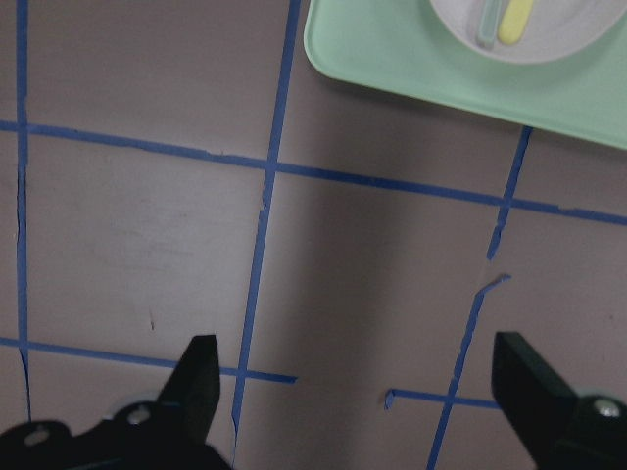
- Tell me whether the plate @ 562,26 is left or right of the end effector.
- Right.
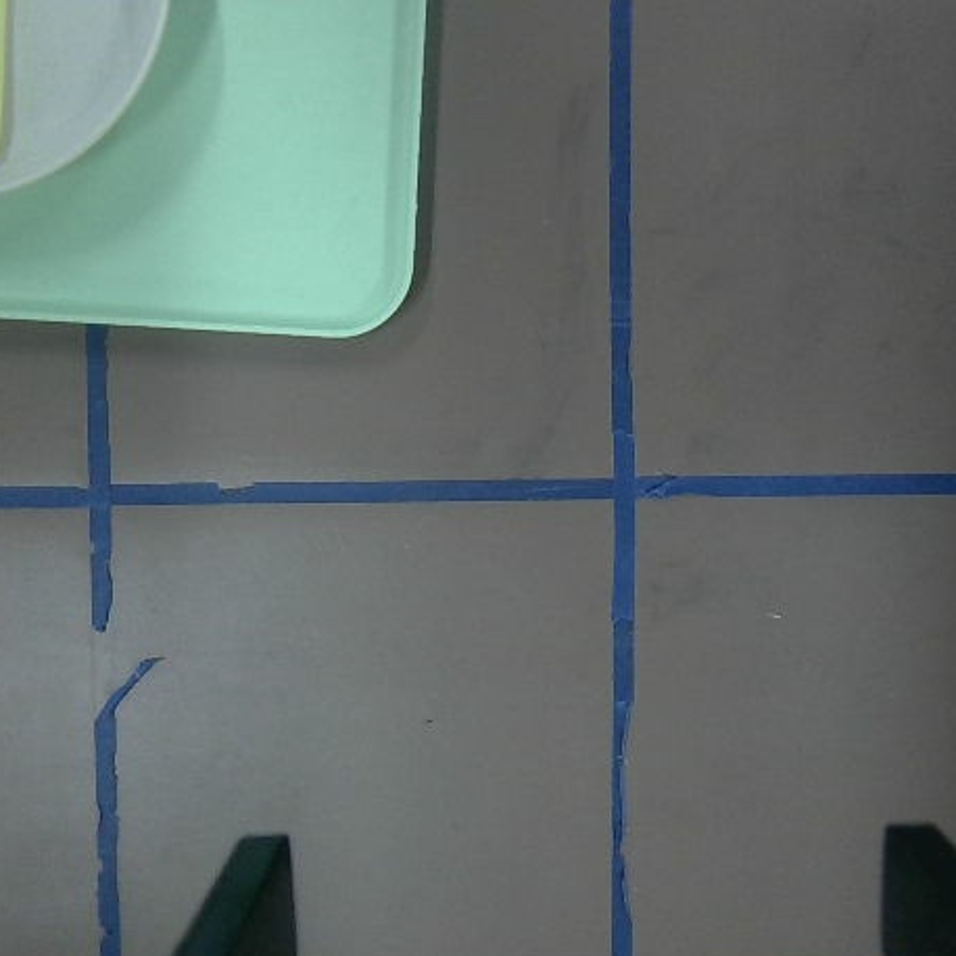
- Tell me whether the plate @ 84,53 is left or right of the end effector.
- Left.
